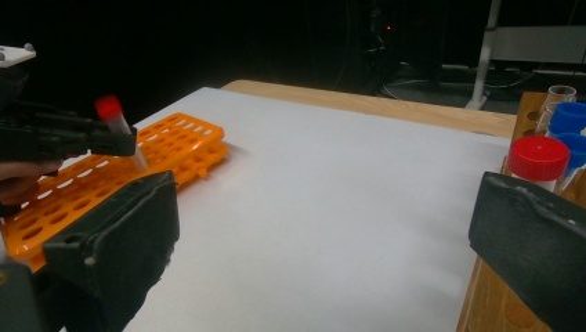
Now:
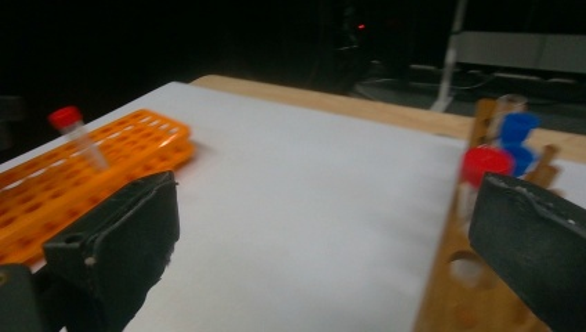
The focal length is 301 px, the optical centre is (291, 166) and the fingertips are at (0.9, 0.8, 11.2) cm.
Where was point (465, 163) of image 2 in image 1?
[511, 157]
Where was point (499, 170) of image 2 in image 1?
[551, 161]
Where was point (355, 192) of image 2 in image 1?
[389, 192]
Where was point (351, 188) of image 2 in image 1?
[385, 187]
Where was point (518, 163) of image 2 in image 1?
[574, 154]
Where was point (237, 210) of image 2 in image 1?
[269, 210]
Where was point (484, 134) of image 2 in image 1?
[532, 127]
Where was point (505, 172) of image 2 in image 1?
[557, 162]
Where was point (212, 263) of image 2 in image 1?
[244, 264]
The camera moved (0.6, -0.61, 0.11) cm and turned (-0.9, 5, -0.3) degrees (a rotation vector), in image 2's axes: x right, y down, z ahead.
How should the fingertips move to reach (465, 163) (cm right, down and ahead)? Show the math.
Same point in image 1: (511, 157)
Lens distortion: small
Without the rotation = (511, 157) rotated by (0.9, -5, 0.3) degrees = (473, 154)
Parallax in y = 154 - 163 = -9 px, too small to triangulate
Estimated depth ≈ 14.3 cm
Right of the camera = (x - centre x) * depth / focal length = (465 - 291) * 14.3 / 301 = 8.3 cm
Down from the camera = (y - centre y) * depth / focal length = (163 - 166) * 14.3 / 301 = -0.1 cm
From the fingertips = (right, down, depth) - fingertips = (8.3, -0.1, 14.3) - (0.9, 0.8, 11.2) = (7.4, -0.9, 3.1) cm
Would closing now pinch that exact spot? no
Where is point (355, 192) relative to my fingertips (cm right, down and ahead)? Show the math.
Same point in image 1: (389, 192)
Lens distortion: small
Without the rotation = (389, 192) rotated by (0.9, -5, 0.3) degrees = (360, 187)
Parallax in x = 360 - 355 = 5 px, too small to triangulate
Estimated depth ≈ 32.2 cm
Right of the camera = (x - centre x) * depth / focal length = (355 - 291) * 32.2 / 301 = 6.8 cm
Down from the camera = (y - centre y) * depth / focal length = (192 - 166) * 32.2 / 301 = 2.8 cm
From the fingertips = (right, down, depth) - fingertips = (6.8, 2.8, 32.2) - (0.9, 0.8, 11.2) = (5.9, 2.0, 21.0) cm
Would closing now pinch that exact spot? no
